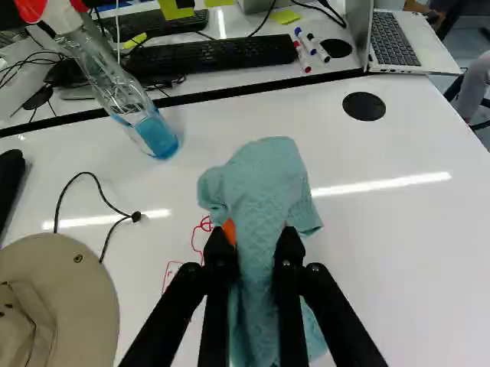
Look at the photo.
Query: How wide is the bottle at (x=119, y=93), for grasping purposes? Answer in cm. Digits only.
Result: 6.3
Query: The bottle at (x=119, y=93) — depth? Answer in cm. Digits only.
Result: 25.9
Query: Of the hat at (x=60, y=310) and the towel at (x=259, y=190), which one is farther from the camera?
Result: hat
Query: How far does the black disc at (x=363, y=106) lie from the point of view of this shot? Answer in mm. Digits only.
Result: 400
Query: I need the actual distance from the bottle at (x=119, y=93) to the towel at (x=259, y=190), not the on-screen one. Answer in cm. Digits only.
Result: 27.2
